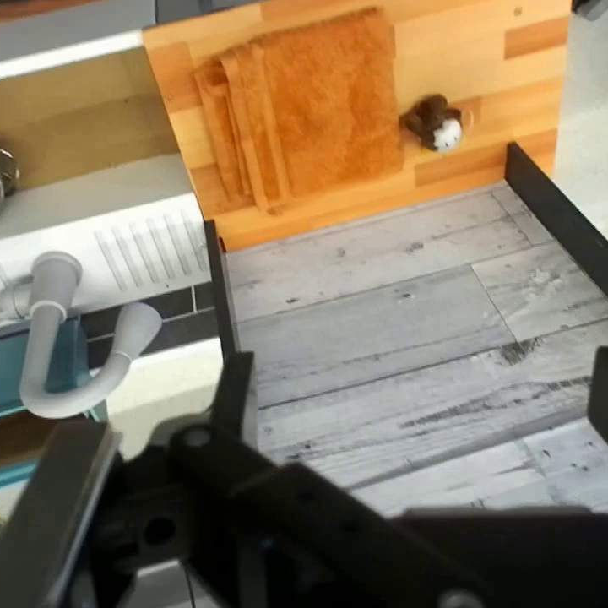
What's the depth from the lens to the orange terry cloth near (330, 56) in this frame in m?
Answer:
0.564 m.
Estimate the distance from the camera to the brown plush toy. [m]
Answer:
0.612 m.
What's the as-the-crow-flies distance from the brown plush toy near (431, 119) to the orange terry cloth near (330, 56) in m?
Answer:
0.119 m.
